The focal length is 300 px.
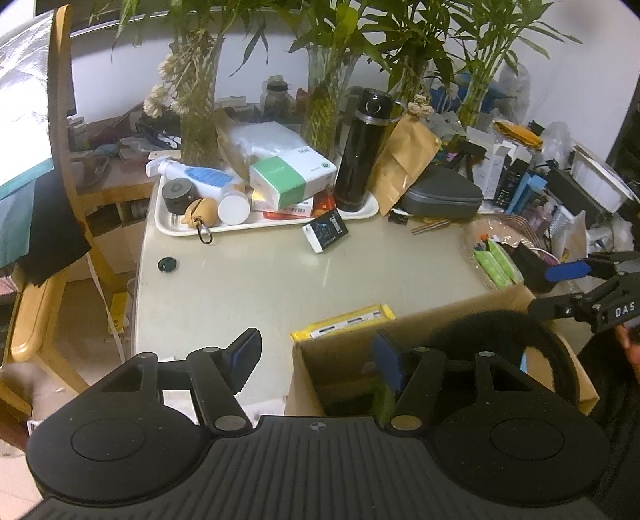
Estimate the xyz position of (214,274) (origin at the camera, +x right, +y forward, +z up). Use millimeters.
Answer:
(-154, 428, -12)

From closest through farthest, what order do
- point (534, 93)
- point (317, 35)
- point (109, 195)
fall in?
point (317, 35), point (109, 195), point (534, 93)

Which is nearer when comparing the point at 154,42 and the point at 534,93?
the point at 154,42

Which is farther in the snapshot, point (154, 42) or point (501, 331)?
point (154, 42)

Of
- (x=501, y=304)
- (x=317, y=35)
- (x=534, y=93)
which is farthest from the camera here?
(x=534, y=93)

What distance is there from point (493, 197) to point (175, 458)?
0.879 metres

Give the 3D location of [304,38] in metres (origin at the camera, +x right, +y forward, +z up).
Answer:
(-0.026, 0.463, 0.453)

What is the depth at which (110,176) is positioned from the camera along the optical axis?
68.9 cm

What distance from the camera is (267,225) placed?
496 mm

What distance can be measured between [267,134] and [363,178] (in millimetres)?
231

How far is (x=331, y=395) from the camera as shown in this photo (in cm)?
23.0

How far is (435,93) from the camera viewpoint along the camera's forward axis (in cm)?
105.3

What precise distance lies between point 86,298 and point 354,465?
1121 mm

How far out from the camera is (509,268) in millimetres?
492

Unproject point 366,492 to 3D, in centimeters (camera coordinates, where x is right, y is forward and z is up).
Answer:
(0.8, 3.9, -3.9)

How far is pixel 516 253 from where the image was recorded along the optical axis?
1.744 ft

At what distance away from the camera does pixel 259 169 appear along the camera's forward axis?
0.482 metres

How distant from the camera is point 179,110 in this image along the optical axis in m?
0.292

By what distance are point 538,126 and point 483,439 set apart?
160.6 centimetres

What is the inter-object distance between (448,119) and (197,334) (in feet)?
2.696

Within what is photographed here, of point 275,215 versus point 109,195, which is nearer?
point 275,215

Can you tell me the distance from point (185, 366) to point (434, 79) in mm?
1344

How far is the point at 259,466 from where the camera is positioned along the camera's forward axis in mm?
45
